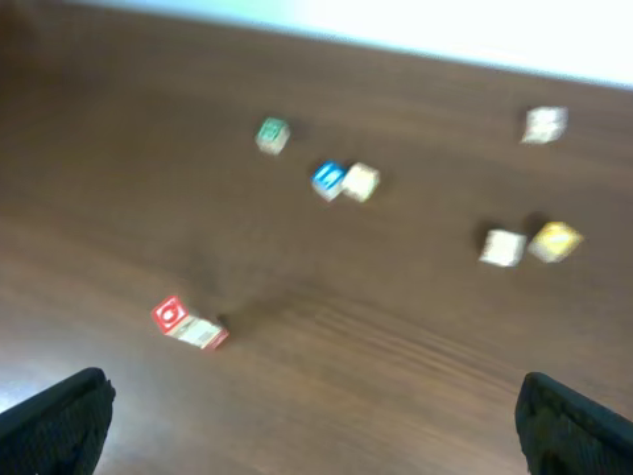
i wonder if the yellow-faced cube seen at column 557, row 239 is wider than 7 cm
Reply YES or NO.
NO.

